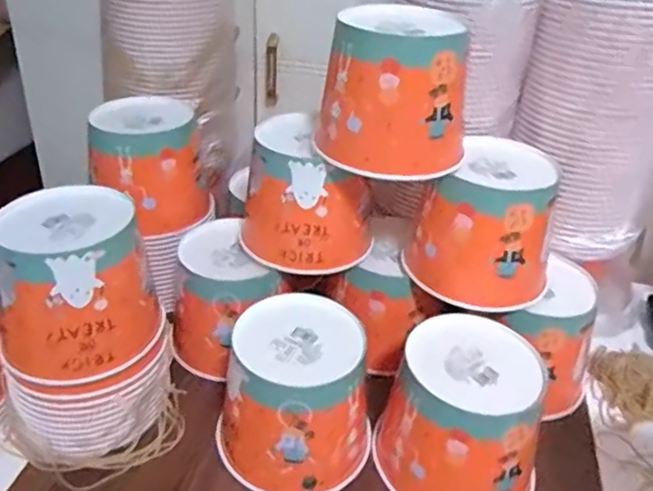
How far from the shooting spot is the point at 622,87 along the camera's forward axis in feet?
2.13

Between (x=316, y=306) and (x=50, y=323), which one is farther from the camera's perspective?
(x=316, y=306)

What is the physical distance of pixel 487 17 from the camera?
0.63 meters

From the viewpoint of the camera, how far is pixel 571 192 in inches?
27.78

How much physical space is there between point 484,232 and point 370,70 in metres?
0.19

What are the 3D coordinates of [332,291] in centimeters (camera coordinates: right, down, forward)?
(0.6, 5.3, 72.0)

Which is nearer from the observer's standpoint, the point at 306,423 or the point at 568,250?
the point at 306,423

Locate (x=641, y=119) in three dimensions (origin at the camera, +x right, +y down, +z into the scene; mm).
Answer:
(338, -137, 654)

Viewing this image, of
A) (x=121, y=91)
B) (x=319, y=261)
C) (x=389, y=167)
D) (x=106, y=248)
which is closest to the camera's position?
(x=106, y=248)

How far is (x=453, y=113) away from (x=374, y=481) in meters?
0.38

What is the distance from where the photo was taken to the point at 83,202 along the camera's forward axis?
1.895ft

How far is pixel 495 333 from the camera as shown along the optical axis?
2.072ft

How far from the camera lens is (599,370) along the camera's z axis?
0.75 m

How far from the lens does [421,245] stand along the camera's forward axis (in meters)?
0.66

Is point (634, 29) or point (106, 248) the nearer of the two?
point (106, 248)

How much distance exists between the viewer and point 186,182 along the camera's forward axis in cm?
74.1

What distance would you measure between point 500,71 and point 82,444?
0.59 m

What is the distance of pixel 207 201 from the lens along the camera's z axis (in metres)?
0.79

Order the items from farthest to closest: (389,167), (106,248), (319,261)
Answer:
(319,261), (389,167), (106,248)

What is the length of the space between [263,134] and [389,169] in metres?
0.16

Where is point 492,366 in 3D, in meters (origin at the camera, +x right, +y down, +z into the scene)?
(0.157, 0.113, 0.593)

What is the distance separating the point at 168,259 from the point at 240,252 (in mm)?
85

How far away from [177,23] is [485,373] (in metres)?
0.57
